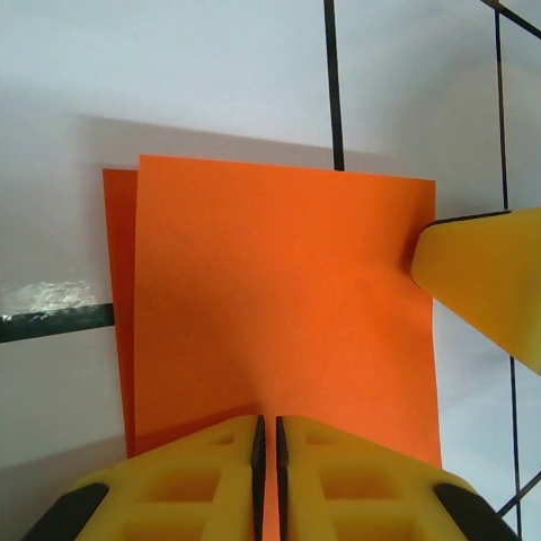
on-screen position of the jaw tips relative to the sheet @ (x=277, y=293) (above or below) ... below
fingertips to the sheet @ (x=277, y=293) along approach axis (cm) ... 1.8
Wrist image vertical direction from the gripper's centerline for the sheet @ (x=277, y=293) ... up
